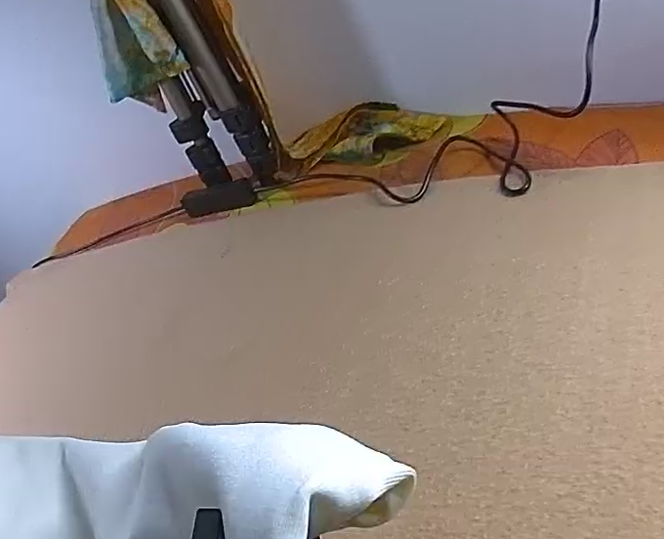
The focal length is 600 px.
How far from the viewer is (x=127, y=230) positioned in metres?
0.546

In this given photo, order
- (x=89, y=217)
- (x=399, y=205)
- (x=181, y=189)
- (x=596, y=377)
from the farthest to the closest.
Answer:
(x=89, y=217) > (x=181, y=189) > (x=399, y=205) > (x=596, y=377)

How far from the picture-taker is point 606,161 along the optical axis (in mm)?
344

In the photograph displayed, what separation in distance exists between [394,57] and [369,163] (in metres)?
0.085

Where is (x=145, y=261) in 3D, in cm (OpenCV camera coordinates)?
(-15.0, -0.9, 47.3)

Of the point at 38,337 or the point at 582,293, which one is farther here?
the point at 38,337

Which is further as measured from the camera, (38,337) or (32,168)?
(32,168)

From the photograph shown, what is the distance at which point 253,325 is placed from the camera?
1.134ft

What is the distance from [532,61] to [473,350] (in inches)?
9.40

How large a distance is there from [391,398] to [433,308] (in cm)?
5.8

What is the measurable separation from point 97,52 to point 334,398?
0.409m

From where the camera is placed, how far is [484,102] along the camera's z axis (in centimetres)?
43.2

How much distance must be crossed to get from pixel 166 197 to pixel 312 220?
216 millimetres

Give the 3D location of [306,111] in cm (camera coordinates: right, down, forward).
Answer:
(-1.9, -13.1, 48.9)

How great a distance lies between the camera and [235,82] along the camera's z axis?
0.433 metres

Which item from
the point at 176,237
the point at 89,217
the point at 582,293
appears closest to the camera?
the point at 582,293

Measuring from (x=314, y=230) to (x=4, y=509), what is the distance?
27.4 cm

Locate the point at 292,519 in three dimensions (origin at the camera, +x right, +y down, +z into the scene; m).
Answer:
(-0.006, 0.042, 0.096)

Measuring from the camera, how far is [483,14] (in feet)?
1.262

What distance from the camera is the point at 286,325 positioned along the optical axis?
1.094 ft

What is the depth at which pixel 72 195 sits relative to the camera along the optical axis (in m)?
0.661

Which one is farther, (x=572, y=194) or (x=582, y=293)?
(x=572, y=194)

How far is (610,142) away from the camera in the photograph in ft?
1.170
